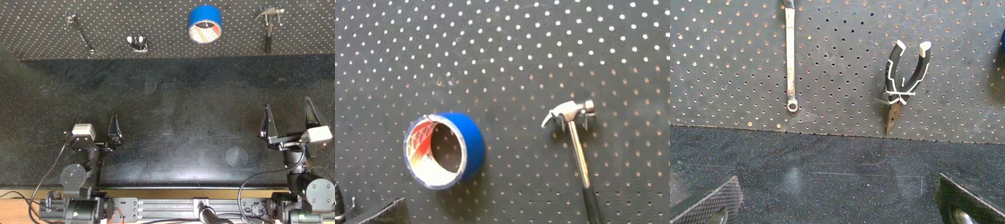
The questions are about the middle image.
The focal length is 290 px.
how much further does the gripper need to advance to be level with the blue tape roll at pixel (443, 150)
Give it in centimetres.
25.6 cm.
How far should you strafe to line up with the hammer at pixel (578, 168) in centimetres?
Right 4.3 cm.
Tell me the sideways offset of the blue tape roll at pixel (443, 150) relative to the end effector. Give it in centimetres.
Left 14.3 cm.
